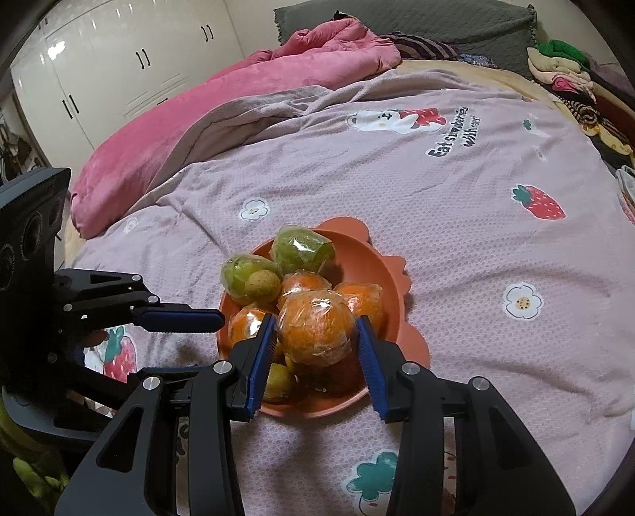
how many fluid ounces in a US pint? 16 fl oz
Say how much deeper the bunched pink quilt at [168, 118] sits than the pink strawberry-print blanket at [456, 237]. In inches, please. 7.7
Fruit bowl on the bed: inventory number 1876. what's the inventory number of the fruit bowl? 1876
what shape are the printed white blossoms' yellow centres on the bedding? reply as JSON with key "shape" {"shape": "round"}
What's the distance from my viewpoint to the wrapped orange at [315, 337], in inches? 3.9
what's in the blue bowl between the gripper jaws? Bowl's orange-brown, not blue; it holds wrapped fruit.
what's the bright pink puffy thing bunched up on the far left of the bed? It's a pink quilt.
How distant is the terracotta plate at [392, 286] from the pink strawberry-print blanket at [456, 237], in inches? 3.1
